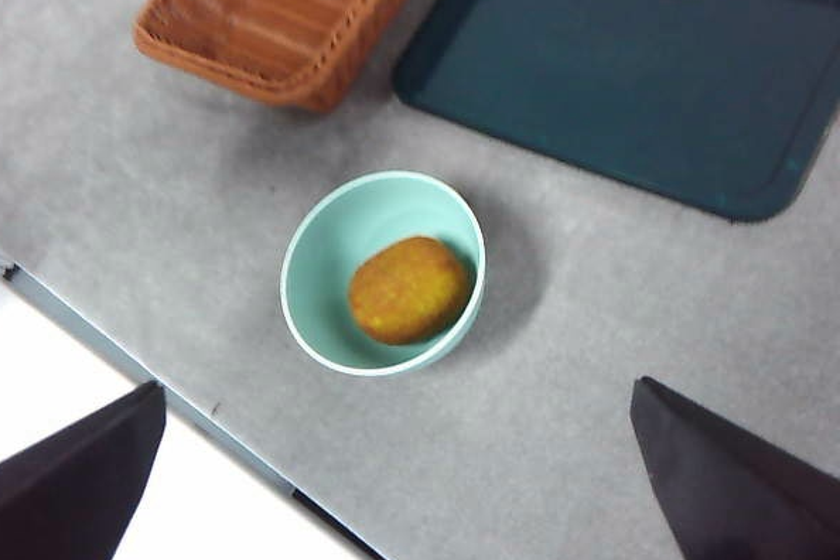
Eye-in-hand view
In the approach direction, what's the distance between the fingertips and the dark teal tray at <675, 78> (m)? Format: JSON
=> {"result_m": 0.297}
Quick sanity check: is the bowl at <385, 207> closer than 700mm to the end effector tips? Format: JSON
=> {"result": true}
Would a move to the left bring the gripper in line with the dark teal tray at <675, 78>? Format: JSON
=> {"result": false}
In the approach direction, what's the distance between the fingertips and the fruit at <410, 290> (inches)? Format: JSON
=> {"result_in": 8.4}
